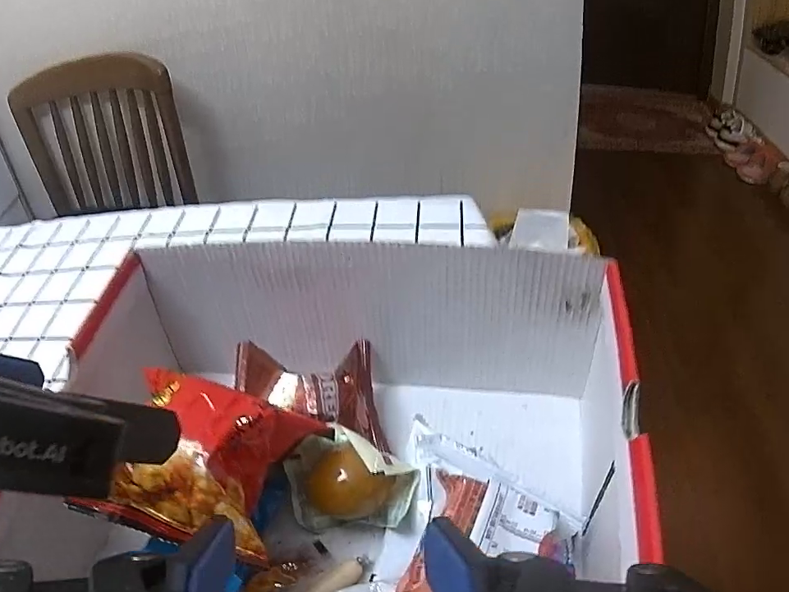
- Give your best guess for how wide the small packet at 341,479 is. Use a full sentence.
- The small packet at 341,479 has a width of 6.7 centimetres.
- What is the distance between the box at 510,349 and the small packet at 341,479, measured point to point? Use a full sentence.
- From the box at 510,349 to the small packet at 341,479 it is 12.9 centimetres.
